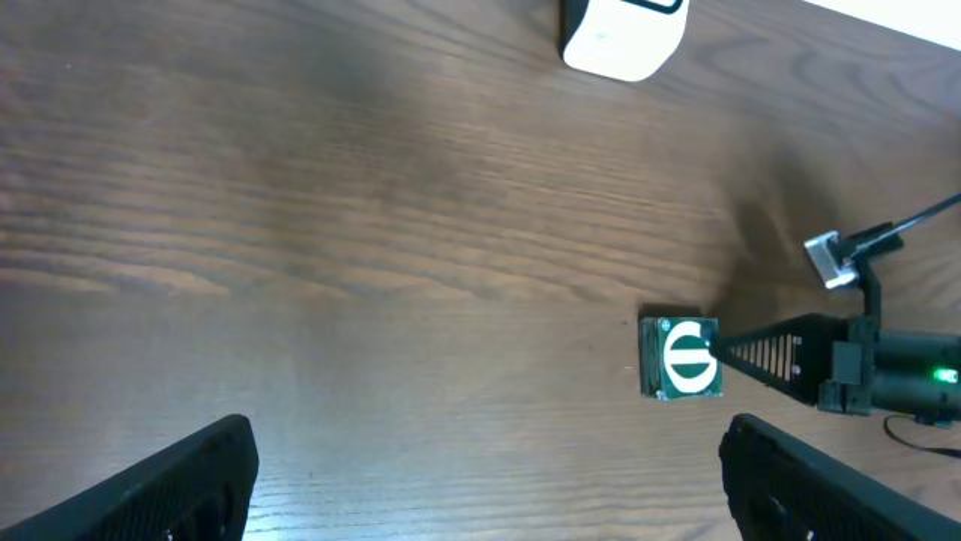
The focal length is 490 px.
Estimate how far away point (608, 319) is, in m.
0.392
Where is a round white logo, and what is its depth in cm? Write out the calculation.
Location: (695, 383)
Opposite edges: (674, 327), (702, 390)
Size in pixels = sqrt((702 - 674)**2 + (390 - 327)**2) = 69 px
Physical size ~ 5.5 cm
Distance = focal length * physical size / size in pixels = 490 * 5.5 / 69 = 39.1 cm
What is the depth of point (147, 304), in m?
0.285
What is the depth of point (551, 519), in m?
0.349
